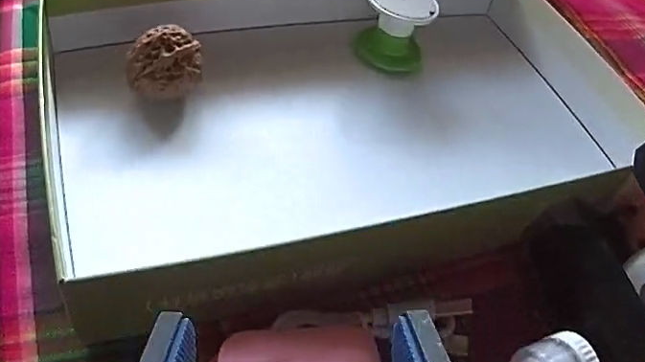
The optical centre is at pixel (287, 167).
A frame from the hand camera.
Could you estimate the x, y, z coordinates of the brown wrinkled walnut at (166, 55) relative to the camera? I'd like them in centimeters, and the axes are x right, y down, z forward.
(-4.7, -4.6, 21.7)
